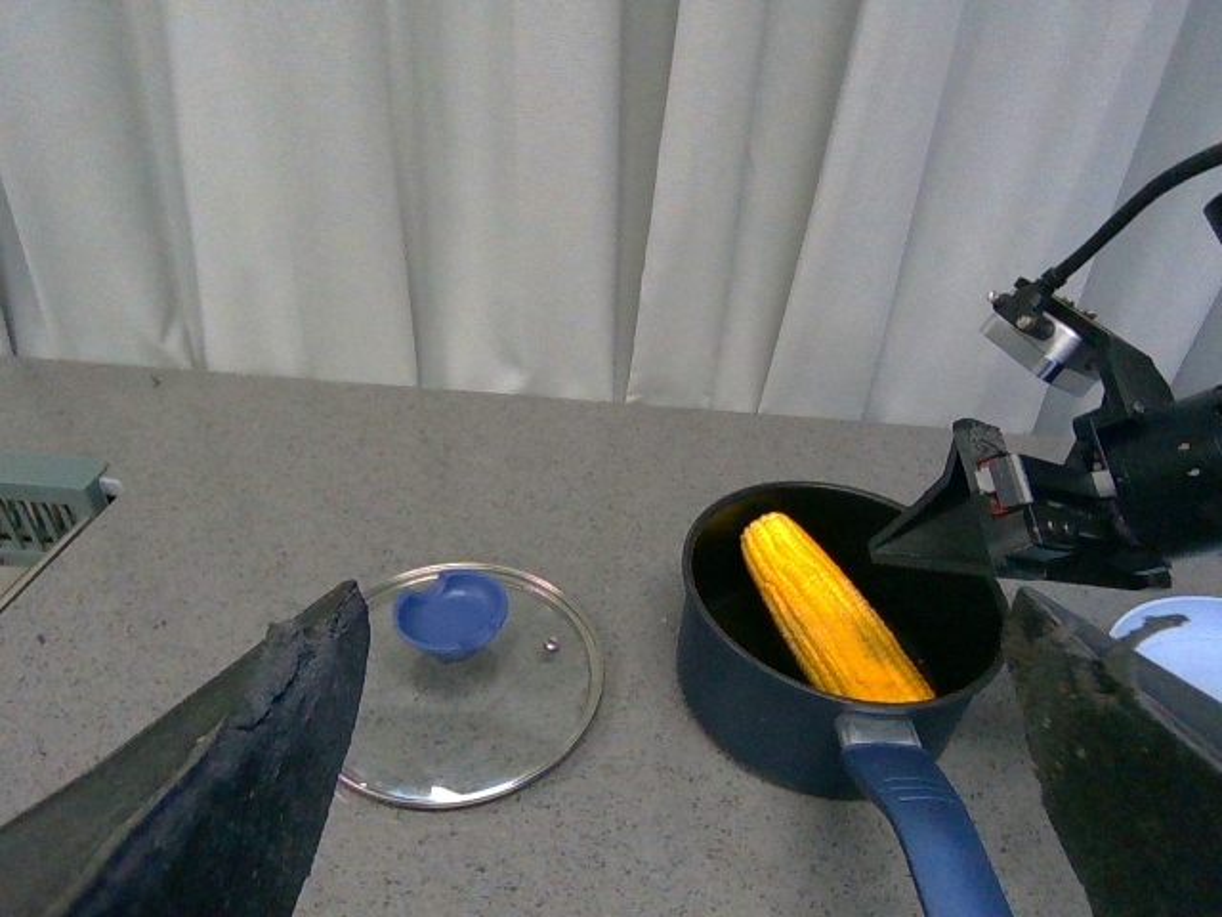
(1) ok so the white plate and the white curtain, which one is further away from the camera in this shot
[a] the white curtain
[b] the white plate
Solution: a
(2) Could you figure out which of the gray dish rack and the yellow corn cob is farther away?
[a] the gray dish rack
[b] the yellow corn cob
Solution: a
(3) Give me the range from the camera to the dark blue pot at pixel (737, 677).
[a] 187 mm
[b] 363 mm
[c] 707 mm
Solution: b
